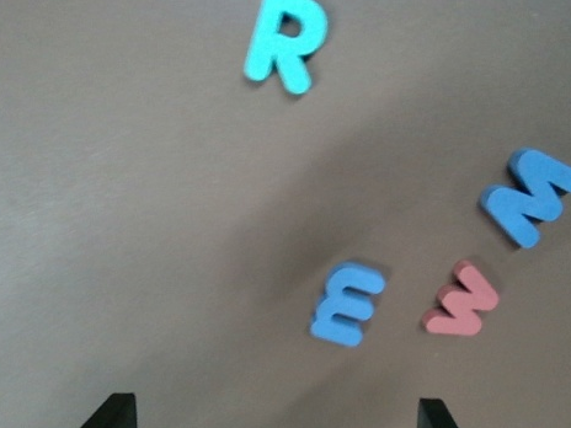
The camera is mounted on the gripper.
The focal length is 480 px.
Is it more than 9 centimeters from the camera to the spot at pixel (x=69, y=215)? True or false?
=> True
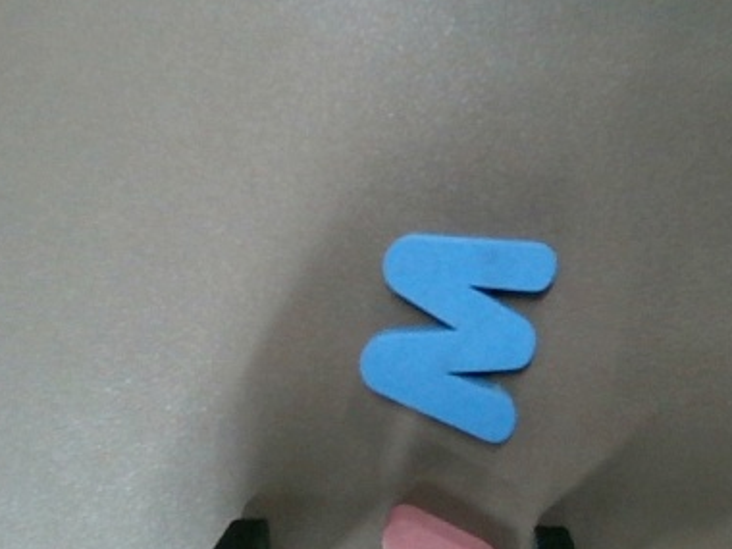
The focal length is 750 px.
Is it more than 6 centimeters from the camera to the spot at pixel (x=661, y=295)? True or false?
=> True
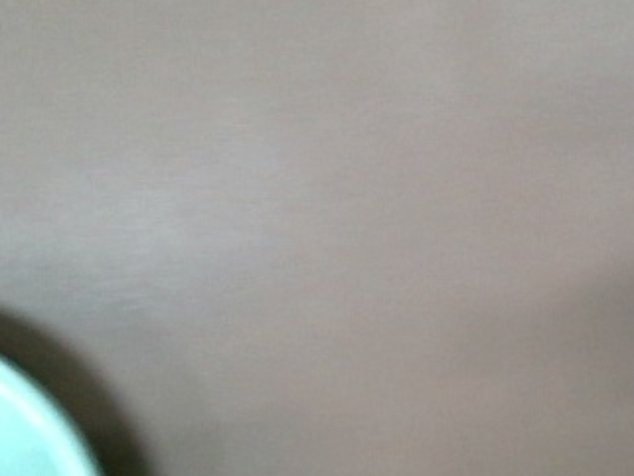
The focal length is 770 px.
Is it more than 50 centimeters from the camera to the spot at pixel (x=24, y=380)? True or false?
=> False
